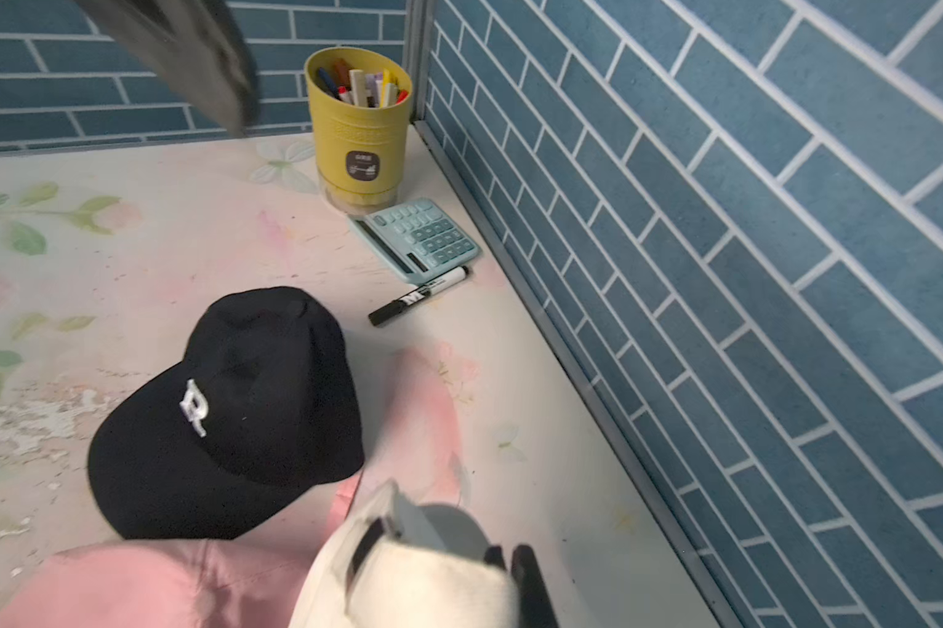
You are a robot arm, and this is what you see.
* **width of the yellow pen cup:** 113 millimetres
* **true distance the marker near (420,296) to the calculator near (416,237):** 85 millimetres
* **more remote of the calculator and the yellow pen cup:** the calculator
